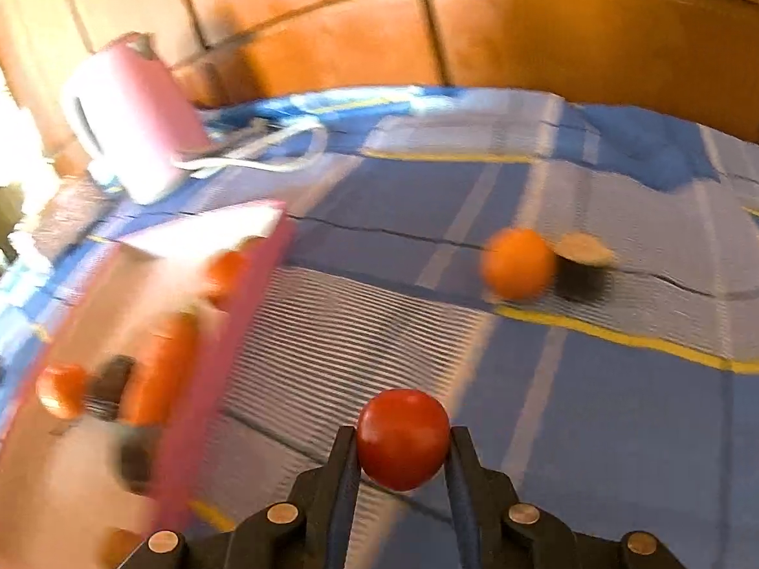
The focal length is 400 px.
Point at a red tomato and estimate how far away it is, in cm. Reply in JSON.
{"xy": [404, 438], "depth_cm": 10.6}
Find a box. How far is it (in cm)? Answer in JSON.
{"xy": [217, 372], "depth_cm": 18.5}
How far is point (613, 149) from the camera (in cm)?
27.0
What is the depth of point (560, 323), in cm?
18.7
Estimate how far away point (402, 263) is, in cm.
24.0
